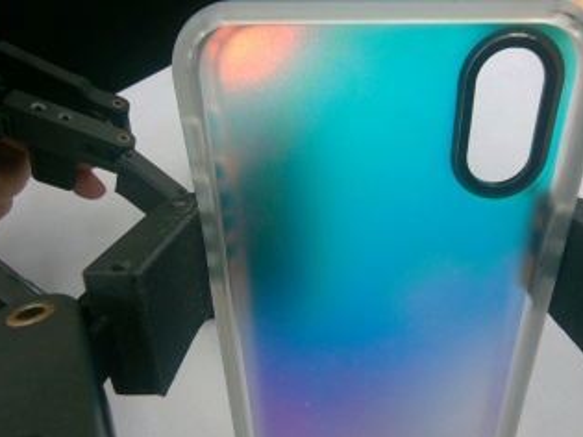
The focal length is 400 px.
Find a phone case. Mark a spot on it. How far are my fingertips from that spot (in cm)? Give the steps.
Where the fingertips would meet: at (373, 245), depth ≈ 11.2 cm
Phone case: at (385, 230), depth ≈ 8.6 cm
Ahead = object depth − fingertip depth = 8.6 − 11.2 = -2.6 cm
Right of the fingertips ≈ 0.1 cm
Down from the fingertips ≈ -0.5 cm
Distance = √(ahead² + right² + down²) = √((-2.6)² + 0.1² + (-0.5)²) = 2.6 cm
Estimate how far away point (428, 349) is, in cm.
9.6
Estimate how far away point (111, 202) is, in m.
0.320
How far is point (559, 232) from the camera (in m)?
0.083
